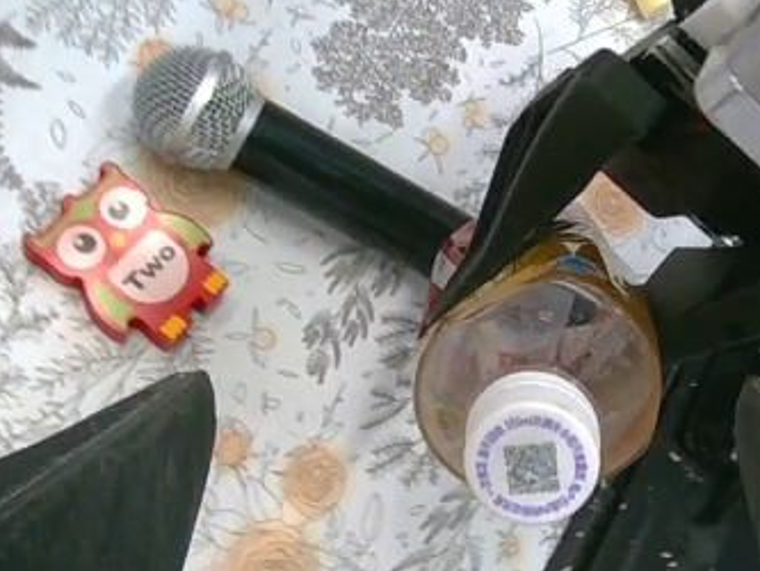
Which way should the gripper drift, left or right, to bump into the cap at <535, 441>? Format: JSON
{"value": "right"}
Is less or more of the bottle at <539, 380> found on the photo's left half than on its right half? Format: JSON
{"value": "less"}
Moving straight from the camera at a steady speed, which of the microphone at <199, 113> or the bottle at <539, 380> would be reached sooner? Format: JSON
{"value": "the bottle"}
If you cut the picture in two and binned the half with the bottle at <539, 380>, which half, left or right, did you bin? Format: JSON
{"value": "right"}
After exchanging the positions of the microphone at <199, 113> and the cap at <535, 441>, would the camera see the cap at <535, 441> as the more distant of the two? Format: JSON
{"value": "yes"}
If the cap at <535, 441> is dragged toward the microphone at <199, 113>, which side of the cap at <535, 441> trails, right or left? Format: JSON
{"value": "right"}
